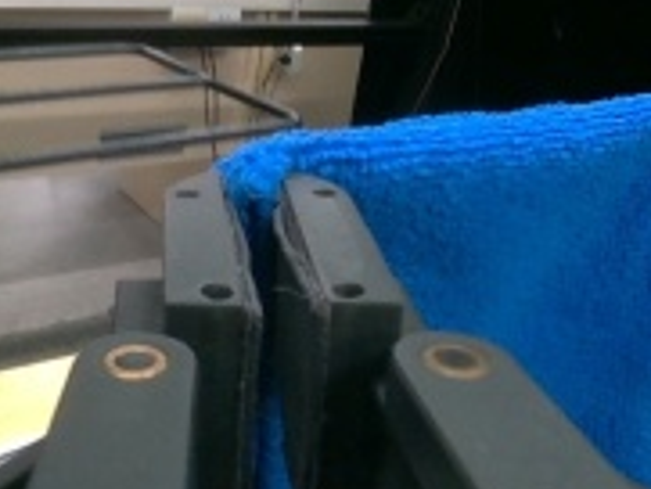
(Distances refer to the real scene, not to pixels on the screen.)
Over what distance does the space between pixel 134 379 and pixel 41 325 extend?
1666mm

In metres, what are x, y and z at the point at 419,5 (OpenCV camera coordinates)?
(0.177, -0.472, 1.575)

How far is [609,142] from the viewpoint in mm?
179

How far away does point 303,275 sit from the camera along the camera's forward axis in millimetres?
84

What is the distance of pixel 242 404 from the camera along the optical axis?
0.08 metres

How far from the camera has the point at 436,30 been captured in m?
1.57

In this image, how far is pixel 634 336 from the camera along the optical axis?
20.6cm

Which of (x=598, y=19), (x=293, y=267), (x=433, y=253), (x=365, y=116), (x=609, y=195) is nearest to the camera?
(x=293, y=267)

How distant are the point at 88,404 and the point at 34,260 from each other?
1.92 metres

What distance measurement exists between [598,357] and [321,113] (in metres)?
1.74

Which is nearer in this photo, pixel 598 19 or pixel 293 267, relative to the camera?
pixel 293 267

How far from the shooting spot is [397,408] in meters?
0.07

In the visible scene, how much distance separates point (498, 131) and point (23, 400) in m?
0.45

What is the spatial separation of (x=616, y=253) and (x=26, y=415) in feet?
1.41

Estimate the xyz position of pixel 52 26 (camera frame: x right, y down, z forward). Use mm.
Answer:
(-395, -316, 1069)

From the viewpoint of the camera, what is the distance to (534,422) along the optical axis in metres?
0.07

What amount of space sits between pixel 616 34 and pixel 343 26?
497 mm

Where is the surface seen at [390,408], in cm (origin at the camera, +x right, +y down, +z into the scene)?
(0.5, 1.5, 7.5)

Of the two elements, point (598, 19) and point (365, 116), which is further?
point (365, 116)

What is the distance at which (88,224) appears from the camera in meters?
2.08

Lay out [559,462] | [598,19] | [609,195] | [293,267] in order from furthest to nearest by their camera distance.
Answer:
[598,19] → [609,195] → [293,267] → [559,462]

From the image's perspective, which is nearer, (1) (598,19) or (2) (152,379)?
(2) (152,379)

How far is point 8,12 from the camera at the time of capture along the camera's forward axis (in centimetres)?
130.6
